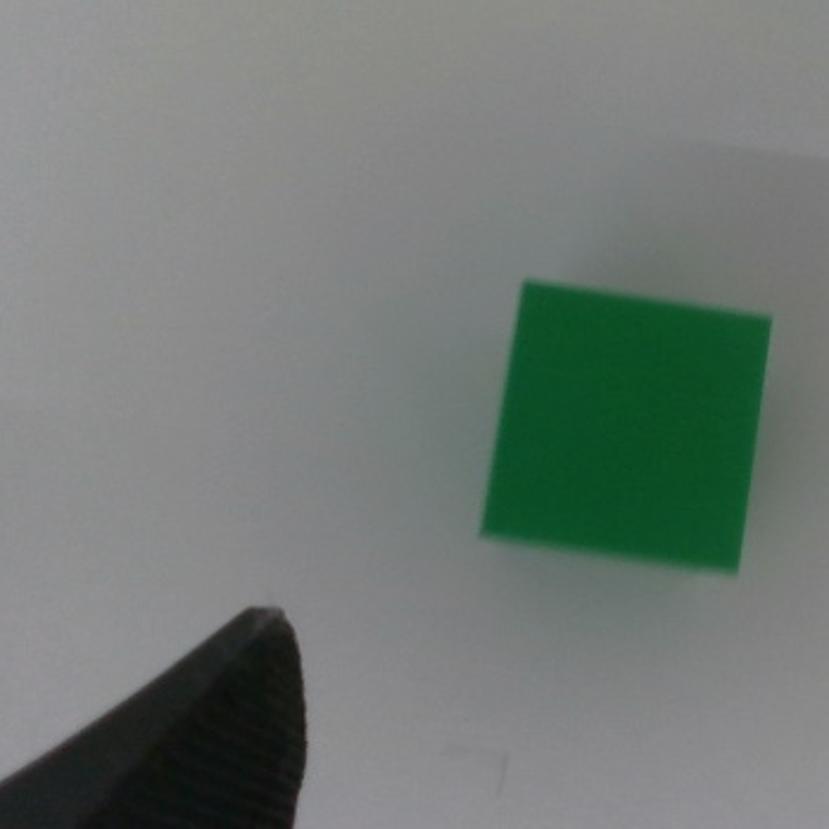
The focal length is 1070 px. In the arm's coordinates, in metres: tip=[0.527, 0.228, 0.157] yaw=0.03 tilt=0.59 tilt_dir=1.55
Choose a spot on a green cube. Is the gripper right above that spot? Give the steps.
Green cube: at (633, 388)
Going straight down, the gripper lands at: (576, 684)
Gap right in the picture ≈ 0.011 m
Gap up in the picture ≈ 0.059 m
Picture right, in the arm's axes = (cos(yaw), sin(yaw)) = (cos(0.03), sin(0.03)) = (1.000, 0.030)
Picture up, in the arm's axes = (-sin(yaw), cos(yaw)) = (-0.030, 1.000)
Move = gap right × picture right + gap up × picture up = 0.011 × (1.000, 0.030) + 0.059 × (-0.030, 1.000) = (0.009, 0.059) m
Target = tip + move = (0.527, 0.228) + (0.009, 0.059) = (0.536, 0.287) m
Length of the move = √(0.009² + 0.059²) = 0.060 m
Lined up (within 0.02 m)? 0.060 ≥ 0.02, so no
